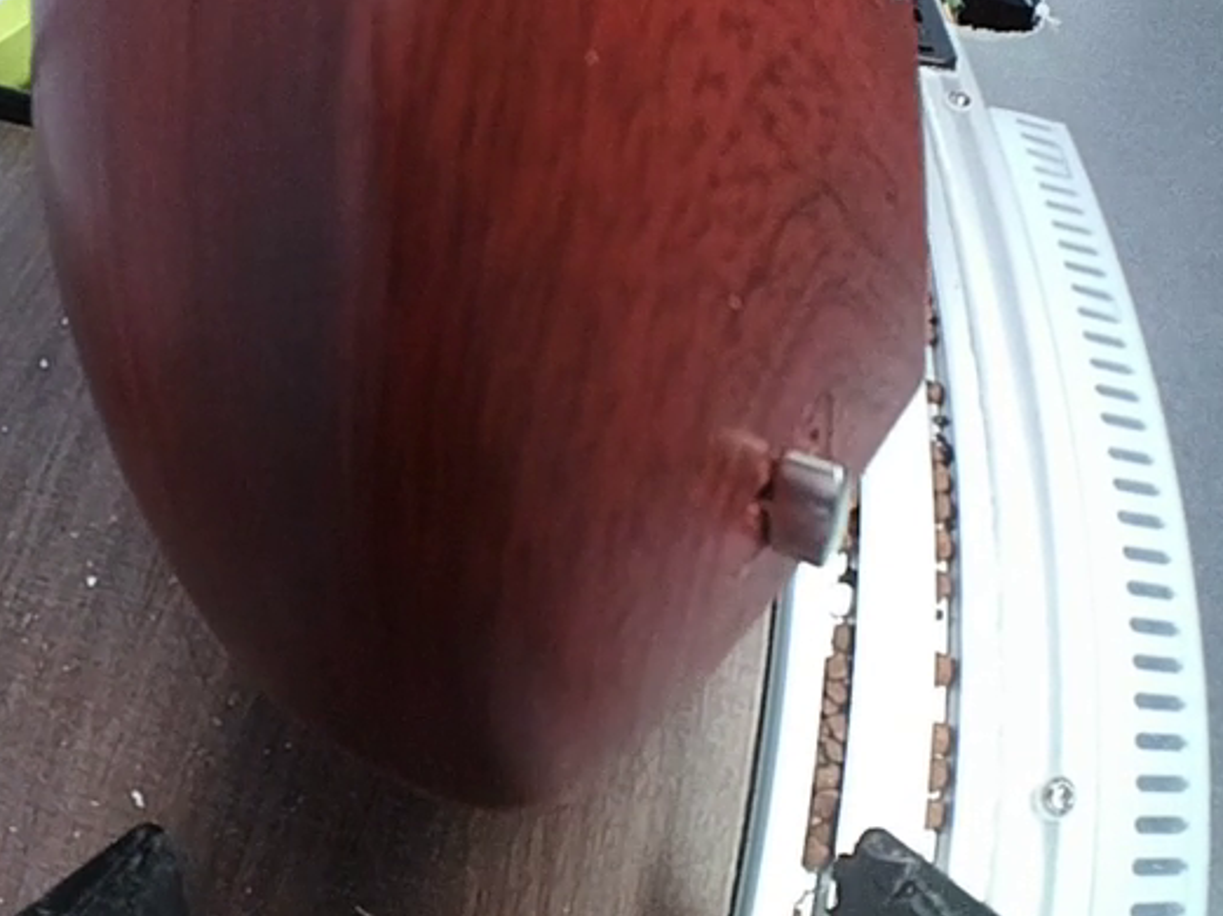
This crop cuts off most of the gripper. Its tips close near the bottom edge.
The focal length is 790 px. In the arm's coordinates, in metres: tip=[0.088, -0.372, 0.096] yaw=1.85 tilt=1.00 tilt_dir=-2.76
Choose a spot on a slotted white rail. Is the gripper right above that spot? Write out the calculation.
Slotted white rail: pixel (1113, 593)
Going straight down, the gripper lands at: (565, 900)
Offset right in the image ≈ 0.158 m
Offset up in the image ≈ 0.060 m
Image right, in the arm's axes = (cos(yaw), sin(yaw)) = (cos(1.85), sin(1.85)) = (-0.276, 0.961)
Image up, in the arm's axes = (-sin(yaw), cos(yaw)) = (-0.961, -0.276)
Move = offset right · image right + offset up · image up = 0.158 · (-0.276, 0.961) + 0.060 · (-0.961, -0.276) = (-0.101, 0.135) m
Goal = tip + move = (0.088, -0.372) + (-0.101, 0.135) = (-0.013, -0.237) m
Distance to move = √((-0.101)² + 0.135²) = 0.169 m
Lined up (within 0.02 m)? 0.169 ≥ 0.02, so no
